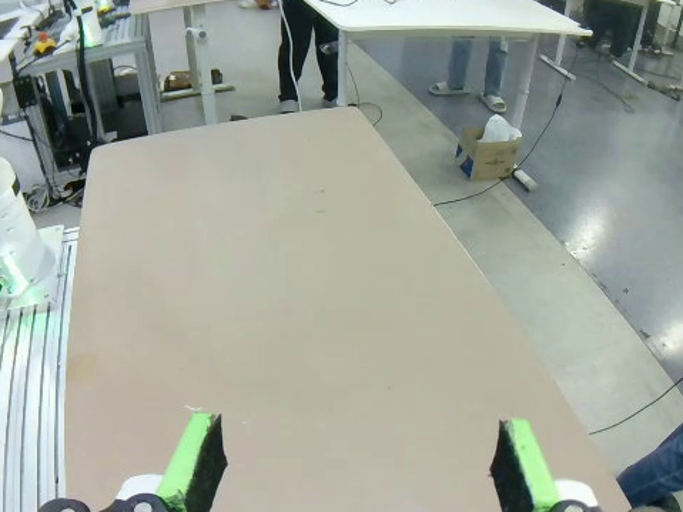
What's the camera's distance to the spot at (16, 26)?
That's 217.9 centimetres.

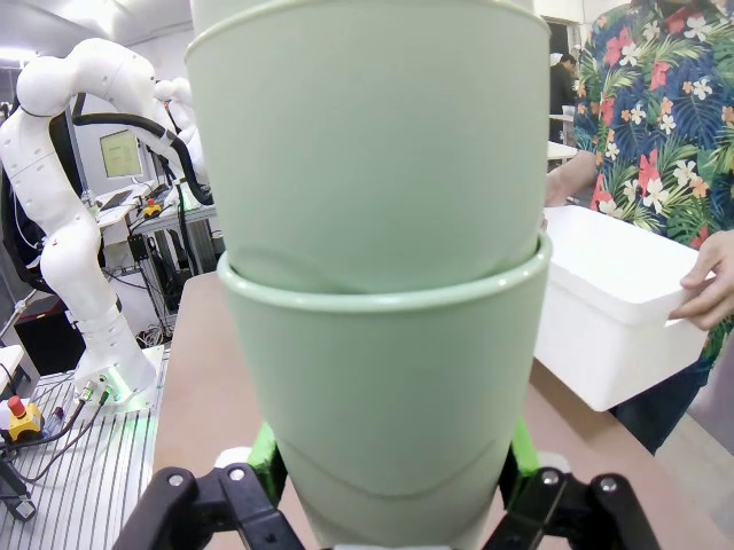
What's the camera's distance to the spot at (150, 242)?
That's 225.3 centimetres.

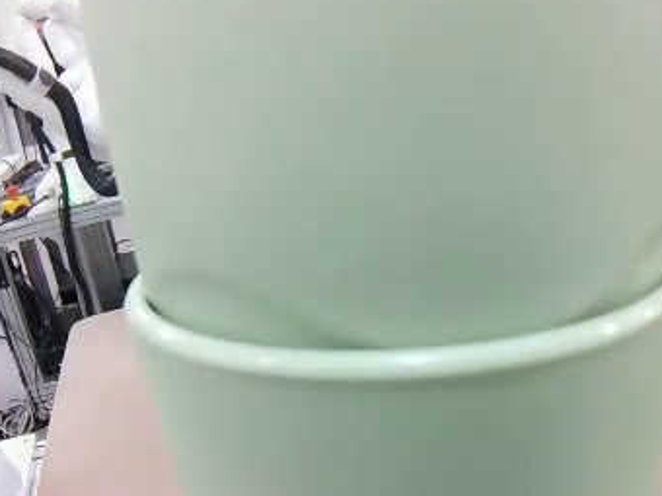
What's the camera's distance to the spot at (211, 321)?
That's 7.5 centimetres.

